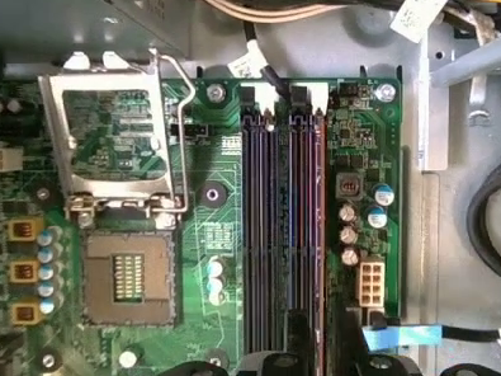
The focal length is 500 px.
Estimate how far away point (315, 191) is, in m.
0.207
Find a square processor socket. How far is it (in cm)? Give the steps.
Position in the image: (130, 276)
Edges: (84, 278), (175, 278)
Size in pixels = 175 - 84 = 91 px
Physical size: about 4.0 cm
Depth = focal length * physical size / size in pixels = 500 * 4.0 / 91 = 22.0 cm
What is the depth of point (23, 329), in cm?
22.2
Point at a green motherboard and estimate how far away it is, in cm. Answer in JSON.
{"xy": [23, 316], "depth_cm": 21.7}
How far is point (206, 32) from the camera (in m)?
0.221
